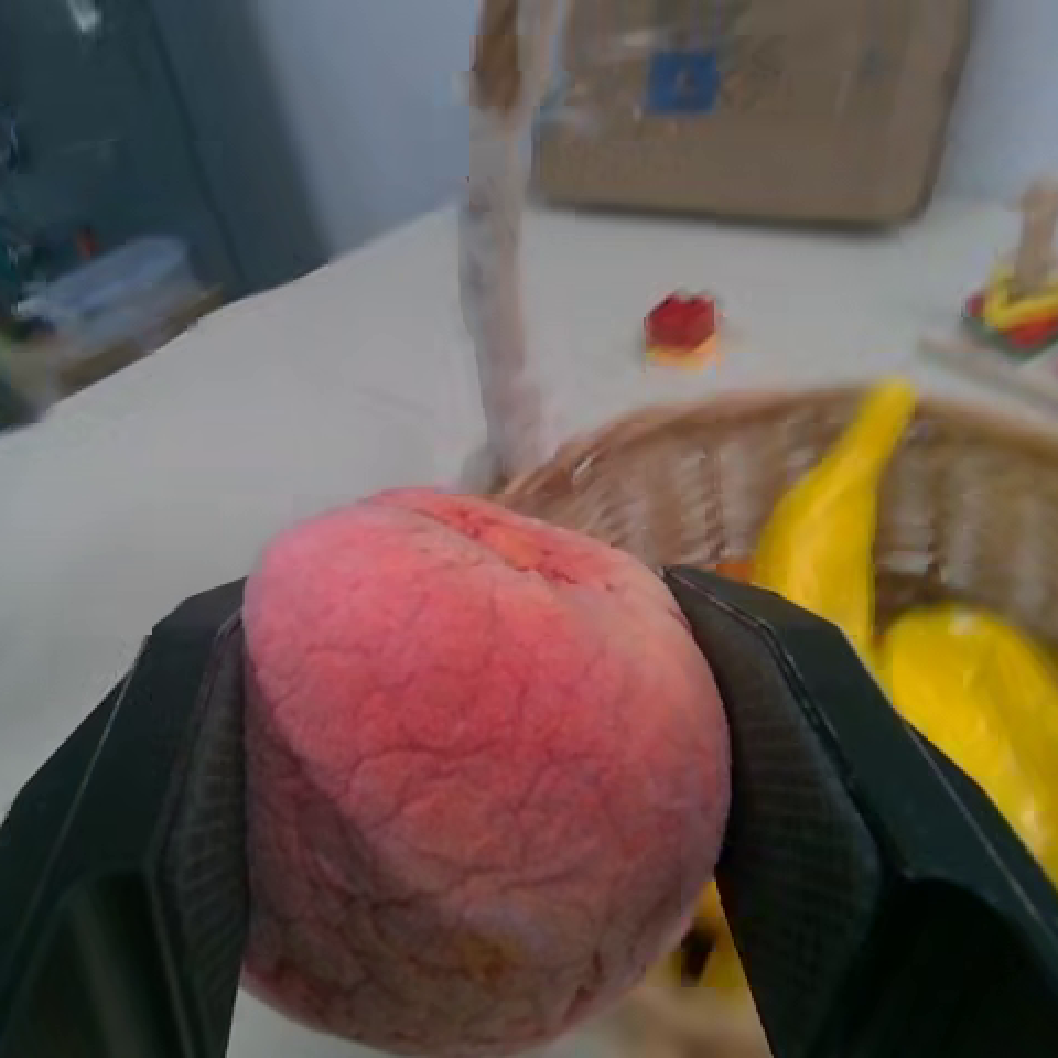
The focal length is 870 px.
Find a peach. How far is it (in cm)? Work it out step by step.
Pixel: (486, 717)
Edge pixels: (247, 773), (728, 773)
Size in the image = 728 - 247 = 481 px
True size ≈ 4.2 cm
Depth = focal length · true size / size in the image = 870 · 4.2 / 481 = 7.6 cm
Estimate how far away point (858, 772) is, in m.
0.061
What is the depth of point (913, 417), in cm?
25.4
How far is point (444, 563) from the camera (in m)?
0.079
